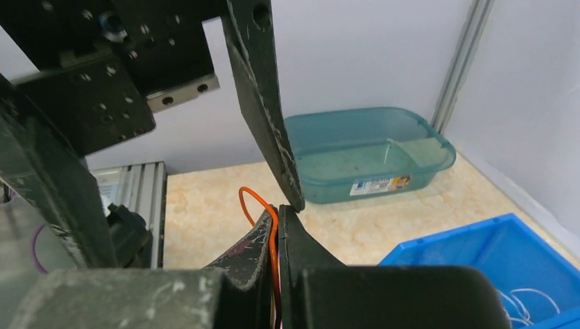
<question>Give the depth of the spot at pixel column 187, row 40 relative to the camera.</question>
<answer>approx. 14.9 cm</answer>
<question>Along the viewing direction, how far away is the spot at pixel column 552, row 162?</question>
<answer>approx. 60.7 cm</answer>
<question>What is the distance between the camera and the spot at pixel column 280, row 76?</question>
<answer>approx. 68.5 cm</answer>
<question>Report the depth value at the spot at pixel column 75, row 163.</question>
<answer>approx. 13.8 cm</answer>
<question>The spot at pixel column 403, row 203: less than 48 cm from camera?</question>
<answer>no</answer>
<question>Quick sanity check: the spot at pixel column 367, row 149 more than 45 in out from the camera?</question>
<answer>no</answer>
